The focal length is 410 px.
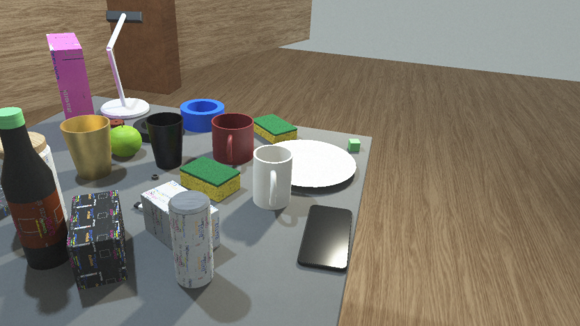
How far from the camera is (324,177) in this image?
855 mm

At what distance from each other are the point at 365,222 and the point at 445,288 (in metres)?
0.53

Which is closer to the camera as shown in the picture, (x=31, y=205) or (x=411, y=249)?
(x=31, y=205)

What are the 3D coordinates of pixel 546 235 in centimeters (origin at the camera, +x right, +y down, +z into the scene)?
(134.3, 37.7, 214.7)

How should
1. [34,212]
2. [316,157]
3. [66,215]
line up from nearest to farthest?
[34,212]
[66,215]
[316,157]

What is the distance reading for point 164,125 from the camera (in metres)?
0.87

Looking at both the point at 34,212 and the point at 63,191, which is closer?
the point at 34,212

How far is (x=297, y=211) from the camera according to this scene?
2.463ft

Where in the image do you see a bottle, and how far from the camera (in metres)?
[30,194], 0.537 metres

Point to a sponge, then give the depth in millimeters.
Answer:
[274,129], 991 millimeters

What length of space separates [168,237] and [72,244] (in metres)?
0.14

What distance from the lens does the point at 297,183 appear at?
2.651 ft

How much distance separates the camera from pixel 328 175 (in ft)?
2.82

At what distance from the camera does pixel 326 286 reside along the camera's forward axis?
592mm

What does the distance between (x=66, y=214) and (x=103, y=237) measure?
18.8 cm

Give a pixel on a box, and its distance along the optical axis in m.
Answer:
(70, 74), 0.847 m

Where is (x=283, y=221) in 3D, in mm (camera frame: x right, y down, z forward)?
(-12, 102, 723)

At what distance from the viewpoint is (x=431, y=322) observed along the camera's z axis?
5.287 feet

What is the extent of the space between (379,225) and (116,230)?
1754 millimetres

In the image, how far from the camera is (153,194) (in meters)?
0.65
